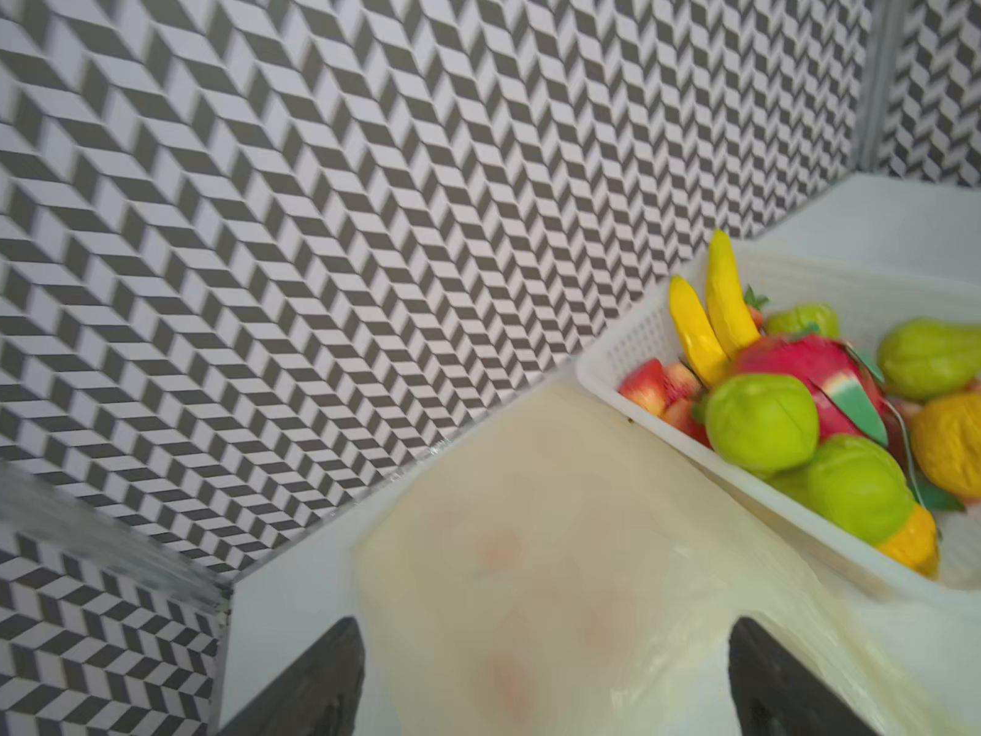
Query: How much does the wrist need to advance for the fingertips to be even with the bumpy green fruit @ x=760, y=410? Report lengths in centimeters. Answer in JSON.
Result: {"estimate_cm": 19.6}
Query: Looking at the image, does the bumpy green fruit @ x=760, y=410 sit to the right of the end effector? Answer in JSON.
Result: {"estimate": true}
